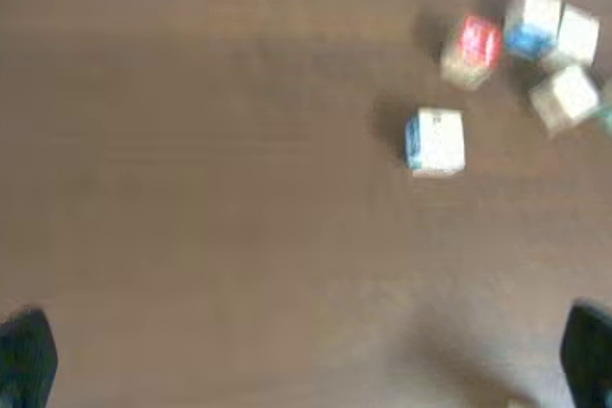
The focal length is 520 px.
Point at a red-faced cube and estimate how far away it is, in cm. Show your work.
Position in the image: (472, 51)
Endpoints: (456, 84), (487, 21)
Apparent span = √((487 − 456)² + (84 − 21)²) = 70 px
True span ≈ 5.2 cm
Distance = focal length × true span ÷ apparent span = 520 × 5.2 ÷ 70 = 38.6 cm
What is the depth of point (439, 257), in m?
0.358
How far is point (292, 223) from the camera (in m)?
0.347
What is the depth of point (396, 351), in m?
0.335
